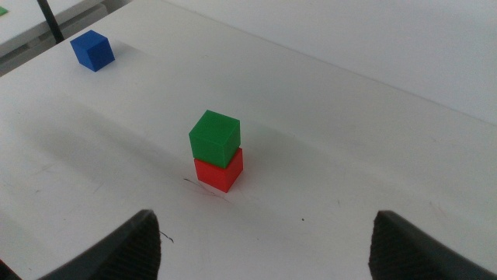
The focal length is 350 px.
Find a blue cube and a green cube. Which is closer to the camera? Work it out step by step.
Blue cube: at (90, 45), depth ≈ 65.5 cm
Green cube: at (214, 133), depth ≈ 45.1 cm
Compare the depths: 45.1 < 65.5
Closer to the camera: green cube
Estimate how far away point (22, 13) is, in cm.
80.7
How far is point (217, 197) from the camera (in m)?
0.510
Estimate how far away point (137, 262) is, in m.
0.096
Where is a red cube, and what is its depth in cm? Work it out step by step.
Location: (216, 176)
Edges: (198, 178), (242, 167)
Span in pixels = sqrt((242 - 198)^2 + (178 - 167)^2) = 45 px
Actual span ≈ 6.8 cm
Depth = focal length * actual span / span in pixels = 350 * 6.8 / 45 = 52.9 cm
